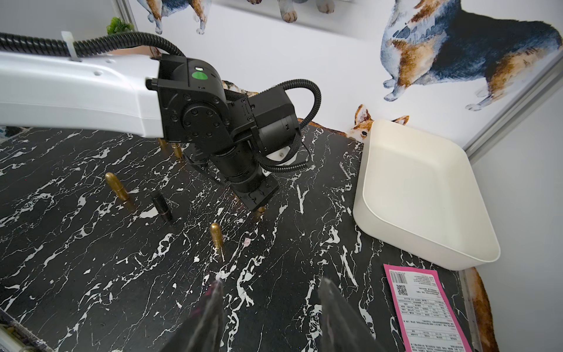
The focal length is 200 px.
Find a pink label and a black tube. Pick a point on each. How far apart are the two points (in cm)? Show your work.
Pink label: at (423, 310), depth ≈ 35.2 cm
Black tube: at (162, 206), depth ≈ 38.0 cm
Difference in the image plane ≈ 51.2 cm
Depth difference = 38.0 - 35.2 = 2.8 cm
Total distance = sqrt(difference in the image plane^2 + depth difference^2) = sqrt(51.2^2 + 2.8^2) = 51.3 cm
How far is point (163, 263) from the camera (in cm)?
36.3
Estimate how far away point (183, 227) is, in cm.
40.8
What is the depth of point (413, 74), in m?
0.506
